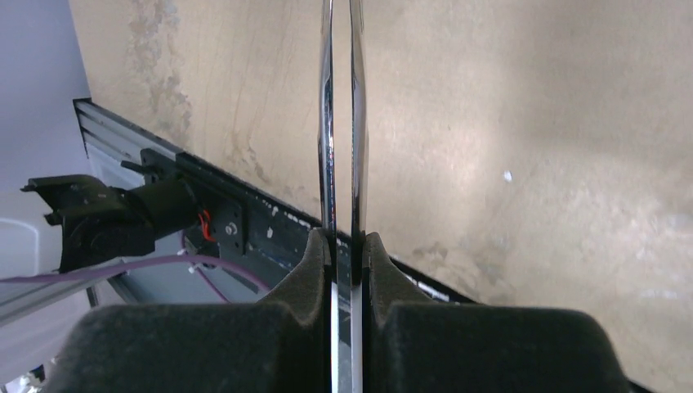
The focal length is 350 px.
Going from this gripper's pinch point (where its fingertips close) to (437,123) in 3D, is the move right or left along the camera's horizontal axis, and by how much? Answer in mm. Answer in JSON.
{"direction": "right", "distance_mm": 56}

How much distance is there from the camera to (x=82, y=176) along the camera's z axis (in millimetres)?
340

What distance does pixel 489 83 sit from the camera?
0.660 feet

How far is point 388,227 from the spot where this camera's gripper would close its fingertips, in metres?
0.134

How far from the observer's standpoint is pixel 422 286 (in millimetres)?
276

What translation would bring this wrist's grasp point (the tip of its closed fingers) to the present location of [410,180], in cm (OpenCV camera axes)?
(4.3, -3.1, 10.4)

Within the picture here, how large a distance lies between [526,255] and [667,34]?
5.16 inches

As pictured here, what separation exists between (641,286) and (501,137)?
11.1cm

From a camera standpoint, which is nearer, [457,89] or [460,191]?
[457,89]

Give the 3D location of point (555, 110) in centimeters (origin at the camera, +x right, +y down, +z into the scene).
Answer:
(10.8, -4.8, 18.7)

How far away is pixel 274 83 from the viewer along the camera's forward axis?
297mm

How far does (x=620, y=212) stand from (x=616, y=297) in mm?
53

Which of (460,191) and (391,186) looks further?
(391,186)

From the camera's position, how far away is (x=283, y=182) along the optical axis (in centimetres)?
33.3

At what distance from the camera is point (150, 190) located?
381 millimetres

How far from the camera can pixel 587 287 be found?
0.684 feet

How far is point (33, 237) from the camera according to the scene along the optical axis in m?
0.278

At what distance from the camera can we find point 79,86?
0.533 metres

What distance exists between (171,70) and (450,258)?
1.133ft

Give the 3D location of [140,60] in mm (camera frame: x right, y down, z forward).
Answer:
(-247, -164, 406)

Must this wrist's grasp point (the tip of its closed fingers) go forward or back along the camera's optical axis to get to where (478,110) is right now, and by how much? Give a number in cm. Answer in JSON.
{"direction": "forward", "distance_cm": 6.0}

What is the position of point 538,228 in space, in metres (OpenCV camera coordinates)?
(0.113, 0.017, 0.213)

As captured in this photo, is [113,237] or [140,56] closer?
[113,237]

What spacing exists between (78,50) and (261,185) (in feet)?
1.335

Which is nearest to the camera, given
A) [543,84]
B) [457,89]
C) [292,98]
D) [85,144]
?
[543,84]

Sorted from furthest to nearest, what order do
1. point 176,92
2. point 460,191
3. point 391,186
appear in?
point 176,92 > point 391,186 > point 460,191

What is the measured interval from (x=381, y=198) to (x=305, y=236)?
0.098 metres
